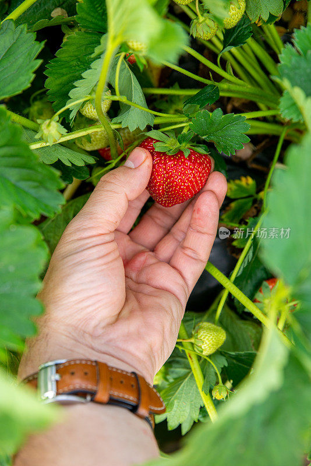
1. Which one's further back, the wristwatch or the spot at (167, 182)?
the spot at (167, 182)
2. Which one's further back, the watch buckle or the ripe red strawberry at (176, 174)?
the ripe red strawberry
3. Which one's further back, the green stem at (96, 129) or the spot at (30, 203)?
the green stem at (96, 129)
4. Which one's further back, the spot at (164, 235) or the spot at (300, 255)?
the spot at (164, 235)
5. Can you measure the watch buckle at (52, 387) to the wristwatch at (96, 386) (millimeters)?
around 20 mm
6. Find the real distance, not the image one, between the ripe red strawberry at (176, 174) and the spot at (30, 203). Use millimeters.
around 94 mm
